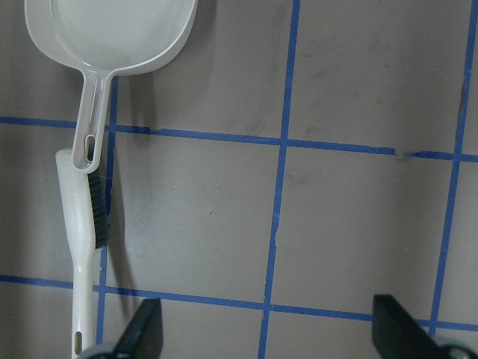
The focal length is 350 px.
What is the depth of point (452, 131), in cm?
47.0
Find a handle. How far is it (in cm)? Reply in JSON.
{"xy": [97, 82], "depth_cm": 42.4}
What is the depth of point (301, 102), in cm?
47.8
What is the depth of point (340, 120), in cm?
47.7
